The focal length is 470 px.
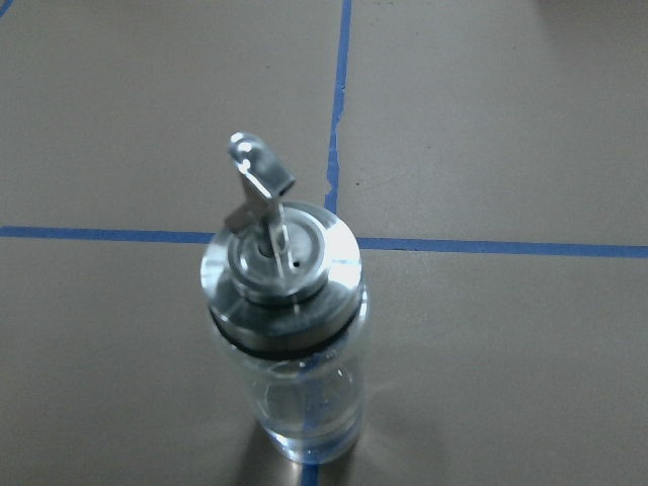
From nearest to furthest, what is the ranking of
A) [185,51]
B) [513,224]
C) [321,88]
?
[513,224] → [321,88] → [185,51]

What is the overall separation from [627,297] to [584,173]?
0.11m

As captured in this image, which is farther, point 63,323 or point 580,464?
point 63,323

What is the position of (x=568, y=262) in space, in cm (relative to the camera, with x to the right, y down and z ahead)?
(17.4, 1.5, 33.5)

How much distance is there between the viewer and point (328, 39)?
1.614 feet

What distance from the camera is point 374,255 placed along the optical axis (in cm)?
34.3

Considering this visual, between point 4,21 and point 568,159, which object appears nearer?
point 568,159

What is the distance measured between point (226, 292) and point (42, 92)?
0.43 metres

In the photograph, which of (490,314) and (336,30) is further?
(336,30)

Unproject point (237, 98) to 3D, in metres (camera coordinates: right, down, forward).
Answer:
(-0.083, -0.135, 0.443)

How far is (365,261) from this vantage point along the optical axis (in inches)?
13.39

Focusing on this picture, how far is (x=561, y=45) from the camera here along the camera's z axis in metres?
0.48

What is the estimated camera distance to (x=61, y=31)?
1.681ft

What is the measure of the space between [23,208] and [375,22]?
0.39 m

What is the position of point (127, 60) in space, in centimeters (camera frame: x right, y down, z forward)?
(-20.4, -18.6, 48.0)

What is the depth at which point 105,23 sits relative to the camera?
51.9cm

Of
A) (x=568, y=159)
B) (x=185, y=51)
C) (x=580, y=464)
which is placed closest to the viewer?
(x=580, y=464)

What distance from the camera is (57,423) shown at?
0.922 feet

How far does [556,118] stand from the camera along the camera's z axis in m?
0.42

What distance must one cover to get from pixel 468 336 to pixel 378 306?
0.202 feet

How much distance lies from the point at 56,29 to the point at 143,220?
306 millimetres

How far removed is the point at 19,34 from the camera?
1.680 ft

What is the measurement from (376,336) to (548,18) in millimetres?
415
